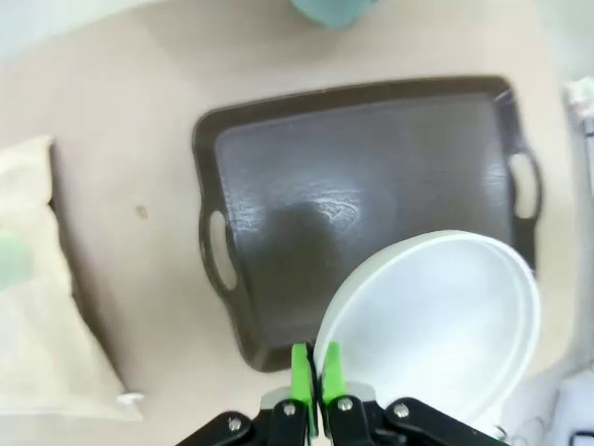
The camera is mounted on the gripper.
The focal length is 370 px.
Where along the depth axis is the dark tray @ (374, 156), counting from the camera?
Its depth is about 42.0cm.
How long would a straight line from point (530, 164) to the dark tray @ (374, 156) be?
Roughly 23.9cm in a straight line.
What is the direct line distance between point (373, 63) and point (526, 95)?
About 24.2cm, straight-line.
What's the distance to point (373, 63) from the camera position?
Maybe 41.6cm.
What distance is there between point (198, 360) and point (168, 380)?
I'd say 4.6cm.
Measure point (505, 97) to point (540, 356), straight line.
roughly 39.4cm
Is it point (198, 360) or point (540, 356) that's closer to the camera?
Pretty sure it's point (198, 360).
